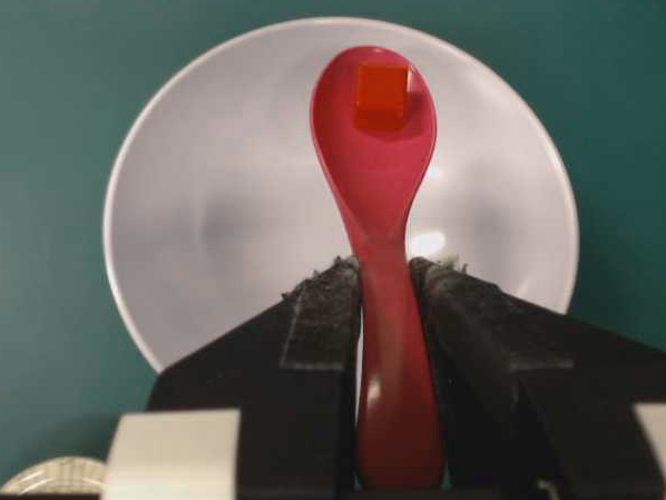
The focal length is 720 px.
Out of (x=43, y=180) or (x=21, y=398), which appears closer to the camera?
(x=21, y=398)

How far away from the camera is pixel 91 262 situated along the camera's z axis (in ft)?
0.961

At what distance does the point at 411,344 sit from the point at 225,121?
161mm

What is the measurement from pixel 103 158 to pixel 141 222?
0.082 meters

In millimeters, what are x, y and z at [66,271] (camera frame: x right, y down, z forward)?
(-107, 9, 291)

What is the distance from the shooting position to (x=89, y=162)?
310mm

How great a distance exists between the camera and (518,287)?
254 millimetres

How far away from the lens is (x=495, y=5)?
0.363 metres

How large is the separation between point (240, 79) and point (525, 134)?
10.7cm

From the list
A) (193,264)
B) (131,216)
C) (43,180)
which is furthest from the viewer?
(43,180)

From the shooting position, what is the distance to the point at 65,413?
0.269 metres

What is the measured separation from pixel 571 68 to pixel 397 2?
3.59 inches

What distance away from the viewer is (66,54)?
0.329 metres

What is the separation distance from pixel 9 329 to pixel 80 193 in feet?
0.206

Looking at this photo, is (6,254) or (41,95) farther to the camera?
(41,95)

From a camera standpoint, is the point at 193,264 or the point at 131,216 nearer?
the point at 131,216

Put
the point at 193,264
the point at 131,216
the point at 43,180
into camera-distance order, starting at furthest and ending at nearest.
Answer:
the point at 43,180 → the point at 193,264 → the point at 131,216

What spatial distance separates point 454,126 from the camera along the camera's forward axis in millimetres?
282

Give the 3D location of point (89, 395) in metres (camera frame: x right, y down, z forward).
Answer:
(-0.092, 0.055, 0.273)

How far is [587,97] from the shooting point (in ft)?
1.138

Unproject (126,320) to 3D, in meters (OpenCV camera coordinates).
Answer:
(-0.062, 0.021, 0.215)

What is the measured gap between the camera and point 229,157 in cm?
28.2

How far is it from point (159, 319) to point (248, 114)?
0.092 m
